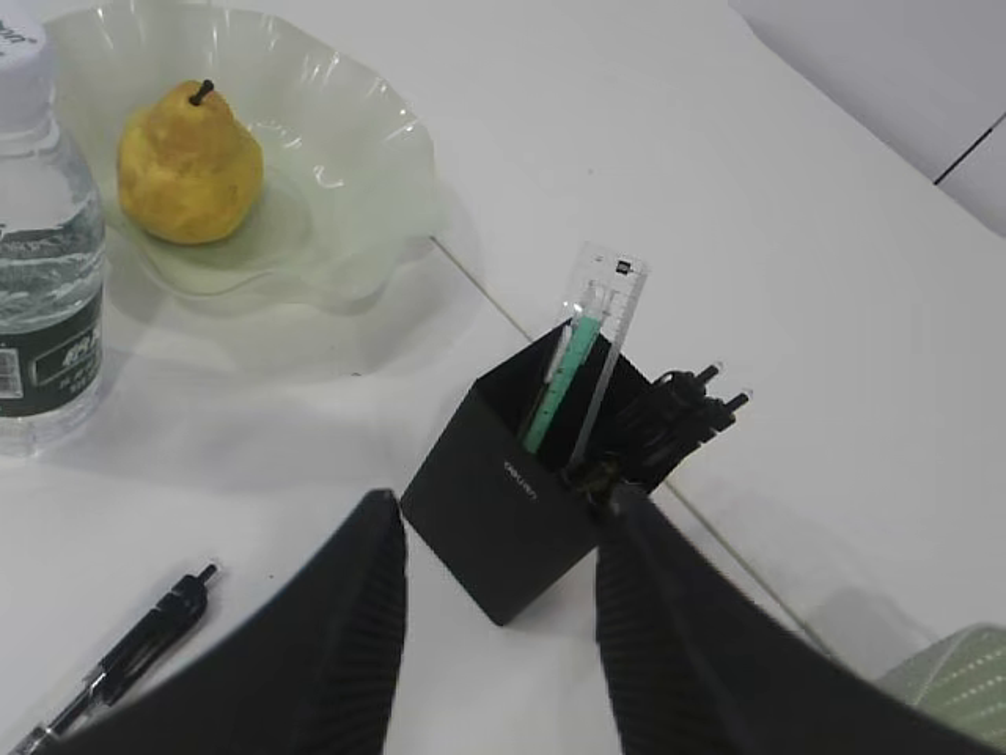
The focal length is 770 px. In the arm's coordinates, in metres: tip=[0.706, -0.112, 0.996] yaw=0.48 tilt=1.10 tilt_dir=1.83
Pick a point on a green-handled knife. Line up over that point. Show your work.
Green-handled knife: pixel (554, 392)
Spot straight below the gripper: (253, 747)
Error right in the picture ≈ 0.092 m
Error up in the picture ≈ 0.129 m
Picture right, in the arm's axes = (cos(yaw), sin(yaw)) = (cos(0.48), sin(0.48)) = (0.887, 0.462)
Picture up, in the arm's axes = (-sin(yaw), cos(yaw)) = (-0.462, 0.887)
Move = error right * picture right + error up * picture up = 0.092 * (0.887, 0.462) + 0.129 * (-0.462, 0.887) = (0.022, 0.157) m
Target = tip + move = (0.706, -0.112) + (0.022, 0.157) = (0.728, 0.045) m
Length of the move = sqrt(0.022^2 + 0.157^2) = 0.159 m
Lined up to begin with (within 0.02 m)? 0.159 >= 0.02, so no
